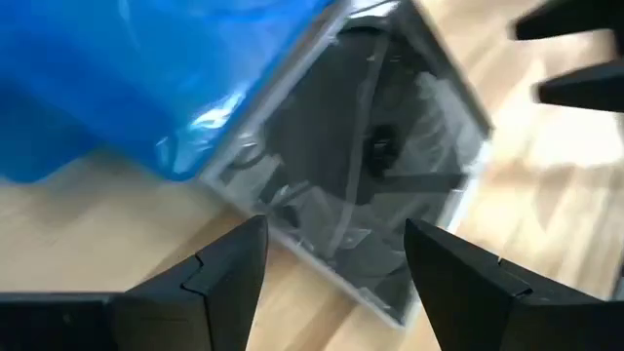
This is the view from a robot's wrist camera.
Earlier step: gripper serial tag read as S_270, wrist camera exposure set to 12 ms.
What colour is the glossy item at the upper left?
It is bright blue.
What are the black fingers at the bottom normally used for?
Gripping and picking things up.
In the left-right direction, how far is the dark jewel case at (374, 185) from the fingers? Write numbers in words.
Right twenty millimetres
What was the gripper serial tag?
S_270
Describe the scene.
A flat, squarish case with clear, shiny edges and a dark middle lies tilted on a light wooden surface. Something glossy and blue is at the upper left, next to the case. Black gripper fingers reach in from the bottom, and two more dark shapes show at the upper right.
